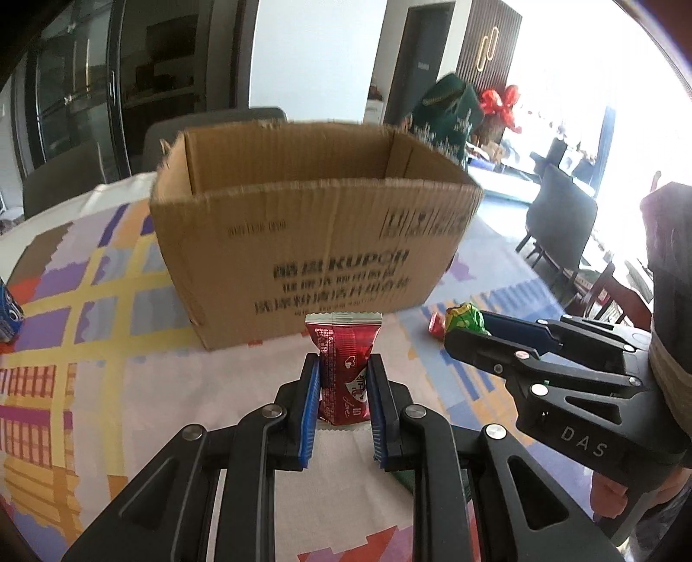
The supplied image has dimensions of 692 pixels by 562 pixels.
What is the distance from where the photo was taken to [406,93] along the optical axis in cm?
258.0

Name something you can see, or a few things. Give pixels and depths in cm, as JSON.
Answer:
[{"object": "red snack packet", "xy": [344, 363], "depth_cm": 10.9}, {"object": "open brown cardboard box", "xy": [312, 242], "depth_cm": 15.9}]

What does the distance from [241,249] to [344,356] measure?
3.35 inches

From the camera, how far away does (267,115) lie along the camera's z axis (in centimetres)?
51.9

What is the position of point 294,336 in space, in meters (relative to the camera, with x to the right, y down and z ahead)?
(-0.045, 0.039, 0.239)

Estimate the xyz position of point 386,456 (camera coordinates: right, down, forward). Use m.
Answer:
(0.013, 0.047, 0.066)

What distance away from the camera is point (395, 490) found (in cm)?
15.9

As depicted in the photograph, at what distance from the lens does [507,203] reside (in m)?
2.539

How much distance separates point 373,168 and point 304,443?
11.66 inches

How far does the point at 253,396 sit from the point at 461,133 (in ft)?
1.401

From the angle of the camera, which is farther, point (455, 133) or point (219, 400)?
point (455, 133)

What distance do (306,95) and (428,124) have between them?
1.074 metres

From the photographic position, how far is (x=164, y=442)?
0.495ft

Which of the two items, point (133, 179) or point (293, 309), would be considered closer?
point (293, 309)

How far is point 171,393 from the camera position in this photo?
17.9cm

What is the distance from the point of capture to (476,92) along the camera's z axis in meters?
1.744

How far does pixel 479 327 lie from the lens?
5.47 inches
